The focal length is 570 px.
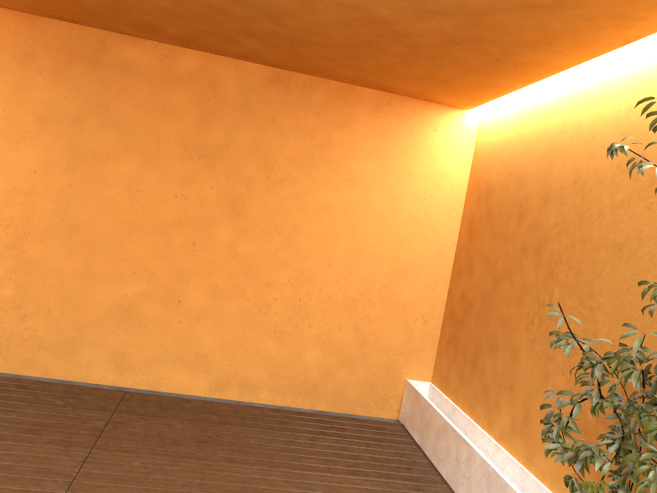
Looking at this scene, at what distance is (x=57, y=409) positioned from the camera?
4.25m

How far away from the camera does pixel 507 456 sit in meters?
3.88

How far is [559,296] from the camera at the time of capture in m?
3.62

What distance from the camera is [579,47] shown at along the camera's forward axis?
3322 millimetres

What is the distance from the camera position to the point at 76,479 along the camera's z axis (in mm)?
3310

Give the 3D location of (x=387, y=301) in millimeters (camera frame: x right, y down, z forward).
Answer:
(556, 514, 5333)

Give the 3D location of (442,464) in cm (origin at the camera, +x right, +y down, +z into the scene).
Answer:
(86, 165, 432)

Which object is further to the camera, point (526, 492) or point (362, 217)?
point (362, 217)

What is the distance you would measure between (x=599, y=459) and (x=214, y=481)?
2289 mm

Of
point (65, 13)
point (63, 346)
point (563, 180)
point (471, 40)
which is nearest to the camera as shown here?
point (471, 40)

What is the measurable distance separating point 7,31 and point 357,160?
10.2 ft

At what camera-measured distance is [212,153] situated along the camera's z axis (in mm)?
4987

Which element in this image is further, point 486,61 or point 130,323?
point 130,323

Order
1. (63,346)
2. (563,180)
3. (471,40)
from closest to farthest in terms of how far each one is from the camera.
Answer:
(471,40) → (563,180) → (63,346)

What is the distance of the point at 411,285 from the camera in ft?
17.6

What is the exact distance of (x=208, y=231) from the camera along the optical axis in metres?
5.03

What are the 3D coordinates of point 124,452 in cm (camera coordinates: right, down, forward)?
(-135, 136, 376)

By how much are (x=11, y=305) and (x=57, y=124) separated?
5.17ft

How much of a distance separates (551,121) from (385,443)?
2.85 metres

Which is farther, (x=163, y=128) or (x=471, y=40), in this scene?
(x=163, y=128)

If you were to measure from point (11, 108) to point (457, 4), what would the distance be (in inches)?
146

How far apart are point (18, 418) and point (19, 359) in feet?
3.31

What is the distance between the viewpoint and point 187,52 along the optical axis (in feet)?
16.1
